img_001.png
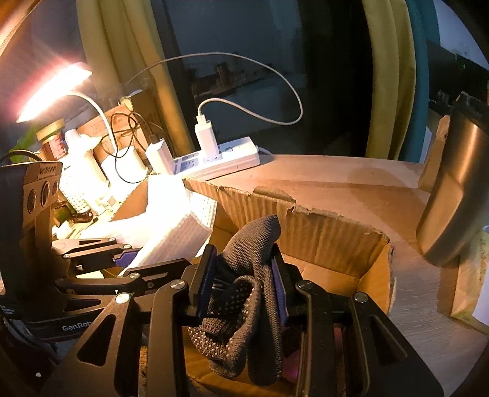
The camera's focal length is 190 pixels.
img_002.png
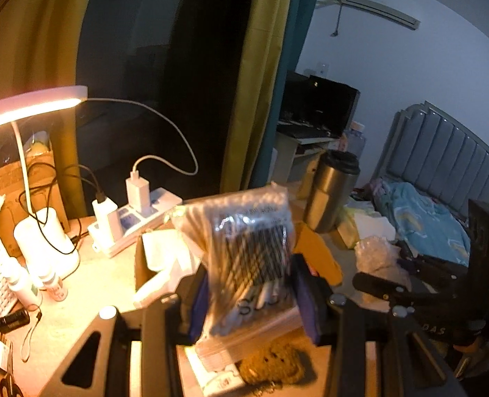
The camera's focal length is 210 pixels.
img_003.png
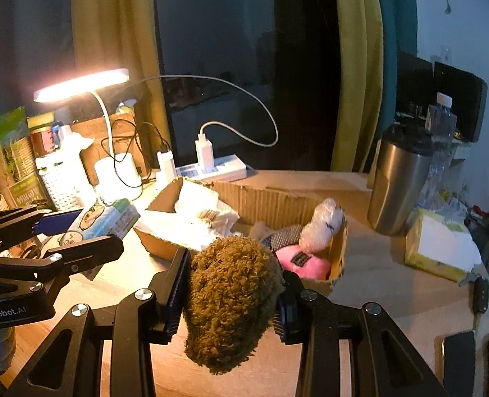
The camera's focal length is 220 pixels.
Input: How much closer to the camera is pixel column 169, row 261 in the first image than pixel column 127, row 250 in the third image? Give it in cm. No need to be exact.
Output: 18 centimetres.
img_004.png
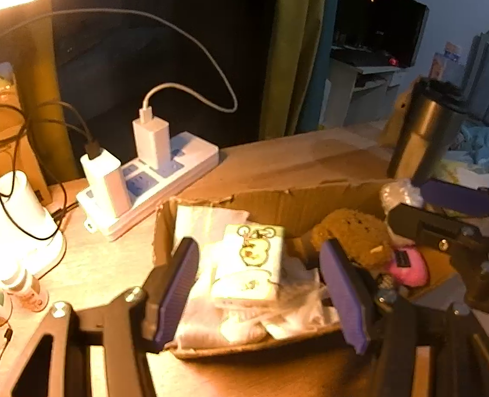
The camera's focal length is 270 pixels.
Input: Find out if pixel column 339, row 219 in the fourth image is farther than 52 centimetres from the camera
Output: No.
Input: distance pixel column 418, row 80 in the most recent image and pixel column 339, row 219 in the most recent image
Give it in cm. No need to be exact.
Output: 24 centimetres.
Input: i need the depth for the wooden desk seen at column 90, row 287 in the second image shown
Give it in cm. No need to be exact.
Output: 23 centimetres.
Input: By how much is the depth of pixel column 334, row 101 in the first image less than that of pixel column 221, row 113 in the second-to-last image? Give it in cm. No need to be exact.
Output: 17 centimetres.
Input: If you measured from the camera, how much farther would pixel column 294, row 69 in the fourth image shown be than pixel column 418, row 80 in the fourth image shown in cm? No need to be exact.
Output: 50 centimetres.
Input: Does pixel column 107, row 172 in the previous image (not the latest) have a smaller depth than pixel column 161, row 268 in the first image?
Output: No.
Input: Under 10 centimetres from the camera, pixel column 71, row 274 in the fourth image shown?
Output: No.
